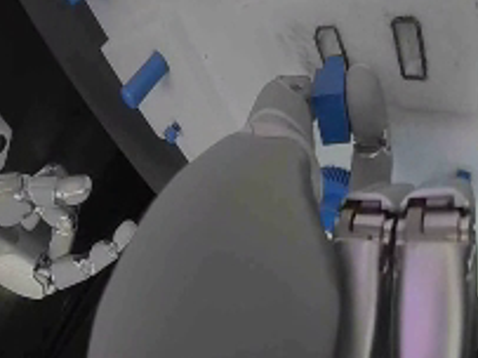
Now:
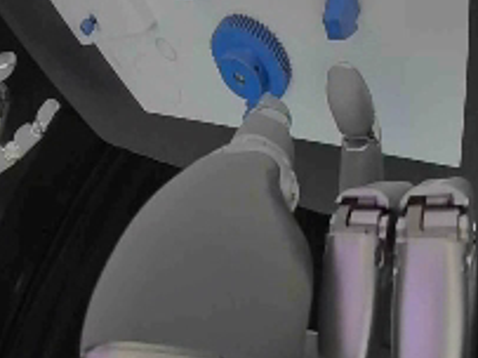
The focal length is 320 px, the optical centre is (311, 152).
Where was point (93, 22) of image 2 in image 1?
[177, 129]
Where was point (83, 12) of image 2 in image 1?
[168, 120]
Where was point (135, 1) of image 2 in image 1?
[230, 129]
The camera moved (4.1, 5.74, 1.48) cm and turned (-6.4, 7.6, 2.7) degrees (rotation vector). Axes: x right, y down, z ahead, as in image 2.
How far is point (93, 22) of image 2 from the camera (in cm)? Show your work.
Match in image 1: (177, 129)
Lens distortion: too large to triangulate
Estimated depth ≈ 24.2 cm
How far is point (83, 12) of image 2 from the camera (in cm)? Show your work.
Match in image 1: (168, 120)
Lens distortion: too large to triangulate
Estimated depth ≈ 24.5 cm
